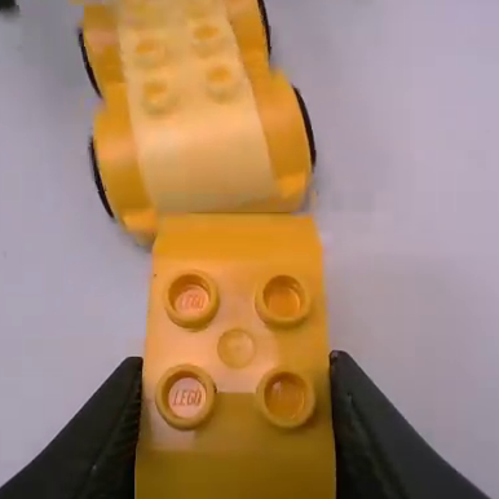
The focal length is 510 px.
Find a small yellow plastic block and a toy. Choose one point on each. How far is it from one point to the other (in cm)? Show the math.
Small yellow plastic block: at (235, 424), depth ≈ 8.2 cm
Toy: at (204, 129), depth ≈ 12.4 cm
Offset across the image ≈ 5.4 cm
Depth offset = 12.4 − 8.2 = 4.2 cm
Total distance = √(offset across the image² + depth offset²) = √(5.4² + 4.2²) = 6.8 cm
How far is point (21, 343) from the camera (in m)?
0.139
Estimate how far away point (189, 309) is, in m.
0.091
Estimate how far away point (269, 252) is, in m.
0.095
